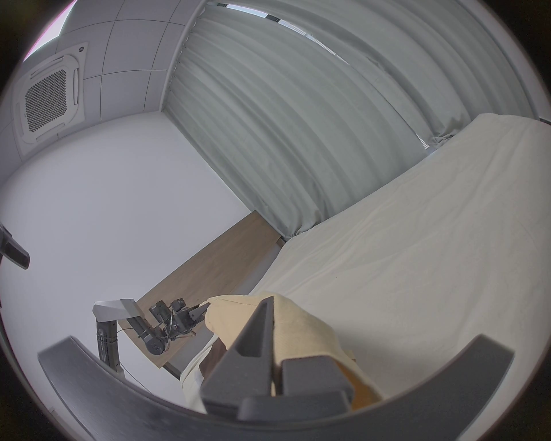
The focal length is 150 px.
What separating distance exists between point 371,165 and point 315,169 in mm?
413

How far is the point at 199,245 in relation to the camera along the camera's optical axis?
113.8cm

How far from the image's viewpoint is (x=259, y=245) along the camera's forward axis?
1.384 metres

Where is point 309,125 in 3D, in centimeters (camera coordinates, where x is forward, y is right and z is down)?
(93.1, 24.1, -67.0)

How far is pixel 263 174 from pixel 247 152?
0.838ft

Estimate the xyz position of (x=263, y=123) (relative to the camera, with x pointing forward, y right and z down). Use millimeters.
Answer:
(1094, -100, -801)

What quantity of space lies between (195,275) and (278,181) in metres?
1.014

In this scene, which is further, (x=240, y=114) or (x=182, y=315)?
(x=240, y=114)

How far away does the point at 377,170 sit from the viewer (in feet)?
2.849

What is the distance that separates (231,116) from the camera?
1.163m

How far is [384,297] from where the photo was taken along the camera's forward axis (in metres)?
0.300

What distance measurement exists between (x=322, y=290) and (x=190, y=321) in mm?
456

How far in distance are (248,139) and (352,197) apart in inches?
39.79

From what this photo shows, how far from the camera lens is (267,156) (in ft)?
4.029

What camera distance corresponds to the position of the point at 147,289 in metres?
0.749

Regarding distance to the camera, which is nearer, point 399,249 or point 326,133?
point 399,249

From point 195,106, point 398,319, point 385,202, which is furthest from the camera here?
point 195,106

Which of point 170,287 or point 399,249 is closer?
point 399,249

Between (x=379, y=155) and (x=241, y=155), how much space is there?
3.814 ft

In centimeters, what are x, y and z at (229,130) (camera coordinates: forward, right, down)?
(125.1, -43.4, -85.8)

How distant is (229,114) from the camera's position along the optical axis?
1.166 meters

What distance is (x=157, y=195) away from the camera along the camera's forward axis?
1.108 meters

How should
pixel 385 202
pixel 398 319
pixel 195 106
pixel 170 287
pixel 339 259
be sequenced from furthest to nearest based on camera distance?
pixel 195 106
pixel 170 287
pixel 385 202
pixel 339 259
pixel 398 319
